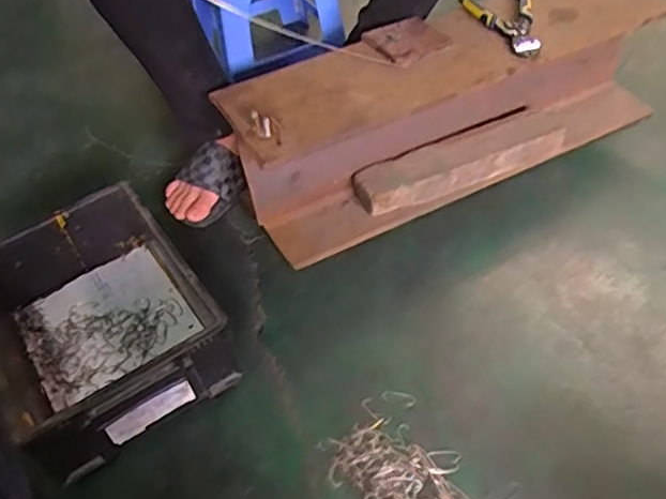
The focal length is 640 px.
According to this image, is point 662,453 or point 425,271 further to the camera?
point 425,271

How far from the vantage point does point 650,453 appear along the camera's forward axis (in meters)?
0.708

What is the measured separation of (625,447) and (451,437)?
194 mm

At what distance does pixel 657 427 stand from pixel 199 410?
53.9 centimetres

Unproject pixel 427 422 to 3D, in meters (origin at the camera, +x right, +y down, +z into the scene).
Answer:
(0.112, 0.204, 0.752)

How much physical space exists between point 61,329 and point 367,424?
0.446m

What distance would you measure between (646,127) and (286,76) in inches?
25.47

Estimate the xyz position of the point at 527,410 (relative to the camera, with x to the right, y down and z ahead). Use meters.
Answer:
(0.232, 0.193, 0.761)

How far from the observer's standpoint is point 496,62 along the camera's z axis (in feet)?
3.010

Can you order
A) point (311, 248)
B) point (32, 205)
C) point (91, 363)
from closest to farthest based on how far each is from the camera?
point (91, 363), point (311, 248), point (32, 205)

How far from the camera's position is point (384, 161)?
1008mm

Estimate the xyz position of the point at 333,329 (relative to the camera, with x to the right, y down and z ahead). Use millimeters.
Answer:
(1, 107, 856)

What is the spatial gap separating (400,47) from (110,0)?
0.414 m

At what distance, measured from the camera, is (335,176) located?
989 mm

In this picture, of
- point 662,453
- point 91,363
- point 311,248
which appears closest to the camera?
point 662,453

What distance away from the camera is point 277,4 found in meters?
1.500

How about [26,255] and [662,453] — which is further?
[26,255]

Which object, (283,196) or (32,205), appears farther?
(32,205)

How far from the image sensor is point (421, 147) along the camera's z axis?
1.029 metres

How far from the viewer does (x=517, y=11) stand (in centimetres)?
99.9

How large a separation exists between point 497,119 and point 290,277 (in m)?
0.452

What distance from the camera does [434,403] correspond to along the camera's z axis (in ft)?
2.535

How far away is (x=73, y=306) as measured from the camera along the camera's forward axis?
0.905 meters
